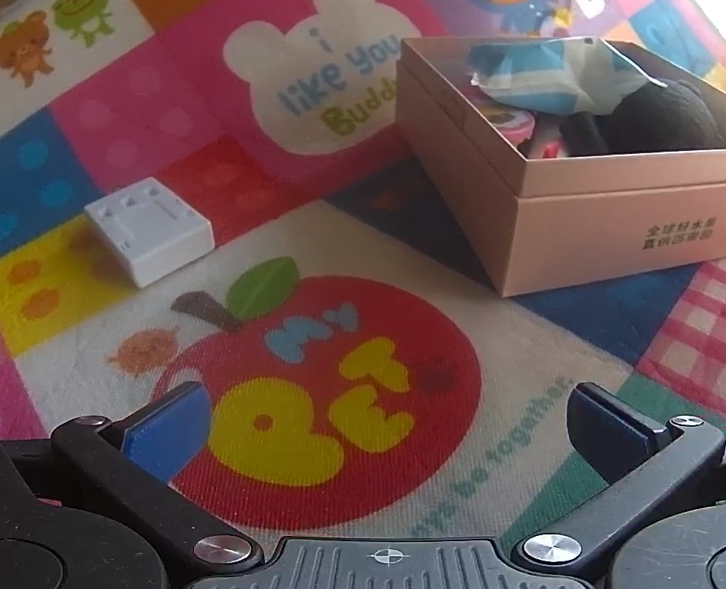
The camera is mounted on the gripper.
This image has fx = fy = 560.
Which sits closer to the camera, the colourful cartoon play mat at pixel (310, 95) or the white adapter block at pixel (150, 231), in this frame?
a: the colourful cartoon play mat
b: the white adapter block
b

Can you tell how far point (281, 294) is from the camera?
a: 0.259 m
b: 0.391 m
a

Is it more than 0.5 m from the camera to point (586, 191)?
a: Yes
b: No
b

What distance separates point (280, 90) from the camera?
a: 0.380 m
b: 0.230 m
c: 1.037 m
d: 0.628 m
a

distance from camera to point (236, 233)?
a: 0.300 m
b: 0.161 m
a

